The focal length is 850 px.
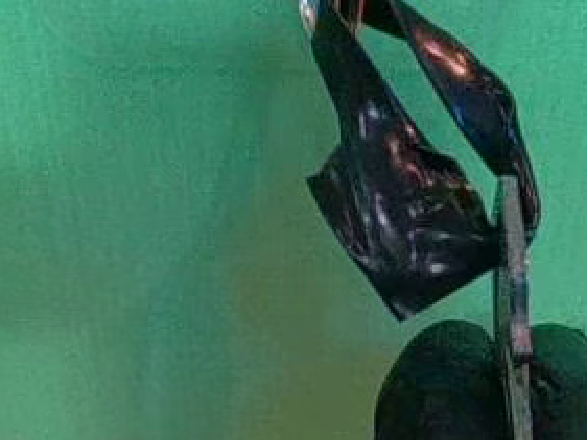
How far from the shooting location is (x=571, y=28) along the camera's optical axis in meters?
0.107

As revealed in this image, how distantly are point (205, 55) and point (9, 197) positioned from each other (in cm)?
3.1

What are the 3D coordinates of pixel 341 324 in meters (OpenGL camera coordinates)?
(0.007, -0.015, -0.121)

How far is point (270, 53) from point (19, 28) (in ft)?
0.095

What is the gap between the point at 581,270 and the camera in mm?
121

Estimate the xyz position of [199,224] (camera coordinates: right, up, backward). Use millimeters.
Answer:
(-12, -1, -116)

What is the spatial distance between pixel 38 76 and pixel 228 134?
2.3 cm

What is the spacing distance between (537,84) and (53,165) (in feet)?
0.206

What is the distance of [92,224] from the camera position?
4.58 inches

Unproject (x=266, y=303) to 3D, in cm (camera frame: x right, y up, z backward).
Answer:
(-0.4, -1.2, -12.0)

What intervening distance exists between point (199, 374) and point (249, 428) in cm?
1.2

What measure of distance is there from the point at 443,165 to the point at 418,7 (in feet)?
0.094

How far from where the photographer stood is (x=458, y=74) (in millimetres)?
85

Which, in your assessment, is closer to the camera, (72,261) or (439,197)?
(439,197)

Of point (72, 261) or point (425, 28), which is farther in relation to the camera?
point (72, 261)

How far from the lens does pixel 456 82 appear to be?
3.33 inches

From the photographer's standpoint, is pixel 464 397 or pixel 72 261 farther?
pixel 72 261

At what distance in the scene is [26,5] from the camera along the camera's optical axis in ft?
0.346

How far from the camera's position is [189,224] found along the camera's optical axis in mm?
116

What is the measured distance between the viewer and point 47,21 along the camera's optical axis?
0.106 metres

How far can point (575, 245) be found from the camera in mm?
119
